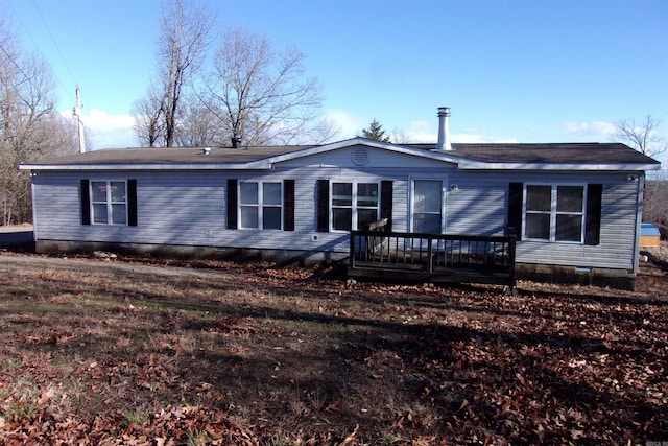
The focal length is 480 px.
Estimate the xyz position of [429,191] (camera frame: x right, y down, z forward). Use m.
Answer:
(2.46, -0.81, 12.44)

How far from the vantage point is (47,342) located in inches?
226

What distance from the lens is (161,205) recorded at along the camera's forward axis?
14.5 meters

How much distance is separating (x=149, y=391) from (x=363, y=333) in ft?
9.66

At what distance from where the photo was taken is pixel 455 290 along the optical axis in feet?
34.2

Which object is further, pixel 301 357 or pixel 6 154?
pixel 6 154

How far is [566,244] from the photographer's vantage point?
37.9 ft

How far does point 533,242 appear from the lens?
11.8 metres

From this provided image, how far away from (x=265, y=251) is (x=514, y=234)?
662 cm

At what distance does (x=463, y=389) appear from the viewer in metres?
4.68

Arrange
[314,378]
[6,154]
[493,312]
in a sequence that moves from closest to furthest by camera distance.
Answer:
[314,378] → [493,312] → [6,154]

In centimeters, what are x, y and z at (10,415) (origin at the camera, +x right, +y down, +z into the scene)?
(-263, 156, 393)

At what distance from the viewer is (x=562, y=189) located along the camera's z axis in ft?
37.7

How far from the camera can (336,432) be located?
384 cm

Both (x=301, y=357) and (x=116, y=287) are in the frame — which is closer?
(x=301, y=357)

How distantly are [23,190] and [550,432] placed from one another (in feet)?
115

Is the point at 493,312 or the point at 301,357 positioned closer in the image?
the point at 301,357

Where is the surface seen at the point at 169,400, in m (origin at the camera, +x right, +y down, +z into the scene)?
(-1.47, 1.59, 4.32)

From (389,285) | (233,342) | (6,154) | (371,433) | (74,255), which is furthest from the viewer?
(6,154)

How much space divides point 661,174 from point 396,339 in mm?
46431

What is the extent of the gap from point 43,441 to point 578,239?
11.3 metres

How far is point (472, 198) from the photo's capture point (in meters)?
12.1

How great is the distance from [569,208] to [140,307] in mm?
9627
